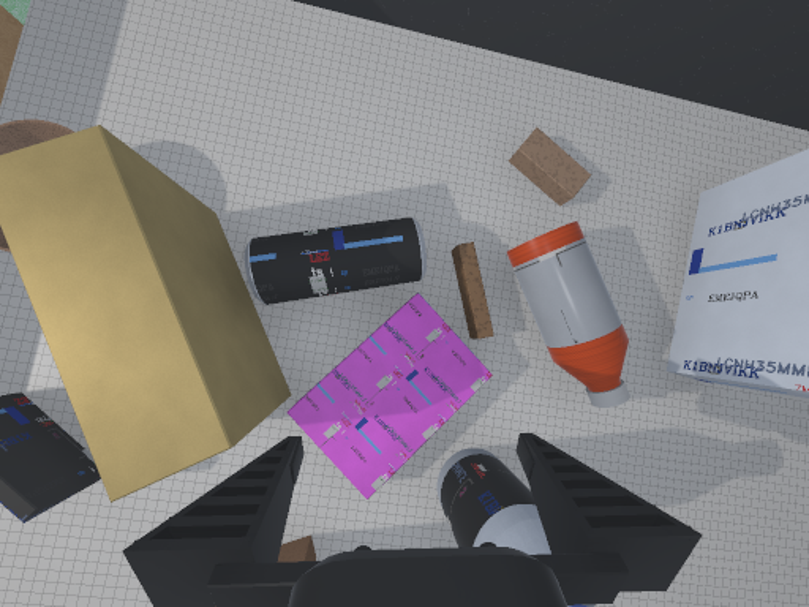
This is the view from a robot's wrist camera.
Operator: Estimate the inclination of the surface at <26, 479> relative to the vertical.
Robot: About 0 degrees
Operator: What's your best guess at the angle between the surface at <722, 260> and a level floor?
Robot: About 90 degrees
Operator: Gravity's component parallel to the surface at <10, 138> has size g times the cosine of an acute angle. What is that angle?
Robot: About 17 degrees
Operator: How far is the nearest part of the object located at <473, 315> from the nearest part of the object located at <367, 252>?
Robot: About 1.3 inches
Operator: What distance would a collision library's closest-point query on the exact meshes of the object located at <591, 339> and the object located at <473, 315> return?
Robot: About 1.1 inches
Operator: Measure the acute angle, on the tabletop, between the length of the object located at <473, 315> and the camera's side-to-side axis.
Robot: About 78 degrees
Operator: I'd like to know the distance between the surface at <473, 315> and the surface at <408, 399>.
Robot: About 3.5 inches
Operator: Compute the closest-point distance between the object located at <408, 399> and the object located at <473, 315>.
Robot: About 0.5 inches
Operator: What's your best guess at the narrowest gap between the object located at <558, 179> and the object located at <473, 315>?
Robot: About 3.7 inches
